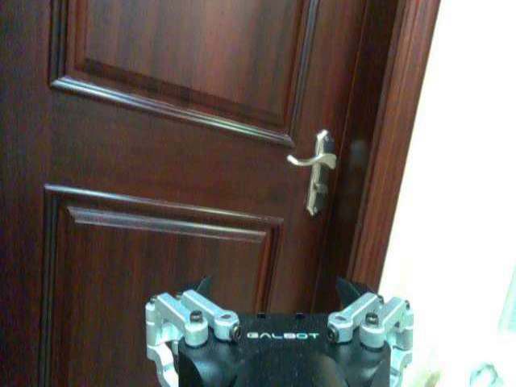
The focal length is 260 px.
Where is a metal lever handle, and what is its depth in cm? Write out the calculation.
Pixel: (328, 159)
Opposite edges: (289, 161), (335, 161)
Span in pixels = 335 - 289 = 46 px
Actual span ≈ 10.0 cm
Depth = focal length * actual span / span in pixels = 260 * 10.0 / 46 = 56.5 cm
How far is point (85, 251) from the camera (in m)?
0.484
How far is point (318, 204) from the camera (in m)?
0.617
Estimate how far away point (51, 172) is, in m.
0.446
